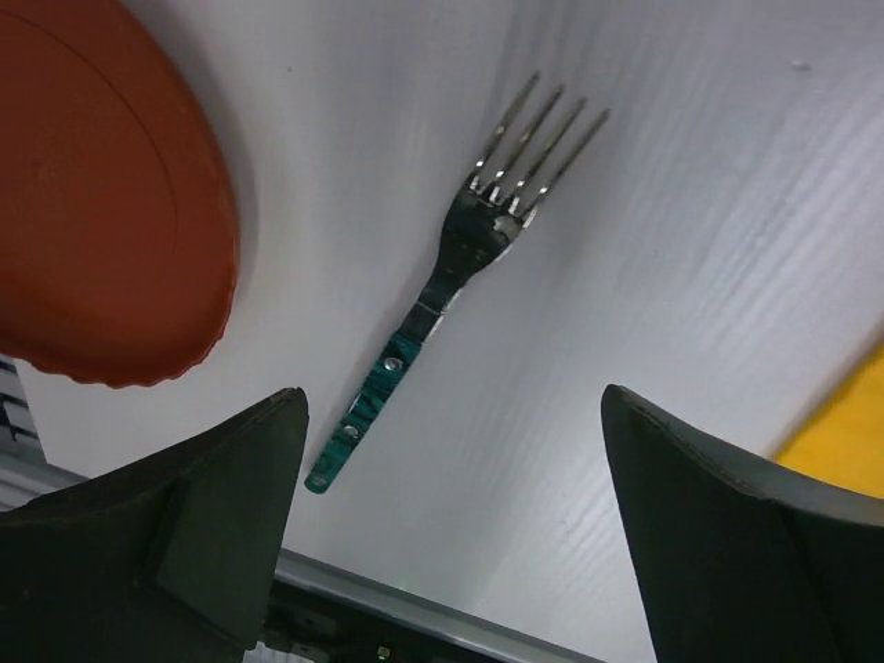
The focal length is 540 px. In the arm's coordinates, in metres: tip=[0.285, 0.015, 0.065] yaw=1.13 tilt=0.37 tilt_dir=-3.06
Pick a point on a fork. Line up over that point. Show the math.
Fork: at (486, 217)
Where the gripper would land: (481, 314)
Gap right in the picture ≈ 0.002 m
Gap up in the picture ≈ 0.036 m
Picture right, in the arm's axes = (cos(yaw), sin(yaw)) = (cos(1.13), sin(1.13)) = (0.427, 0.904)
Picture up, in the arm's axes = (-sin(yaw), cos(yaw)) = (-0.904, 0.427)
Move = gap right * picture right + gap up * picture up = 0.002 * (0.427, 0.904) + 0.036 * (-0.904, 0.427) = (-0.032, 0.017) m
Target = tip + move = (0.285, 0.015) + (-0.032, 0.017) = (0.253, 0.032) m
Length of the move = sqrt((-0.032)^2 + 0.017^2) = 0.036 m
Lined up before moving (within 0.02 m)? 0.036 >= 0.02, so no
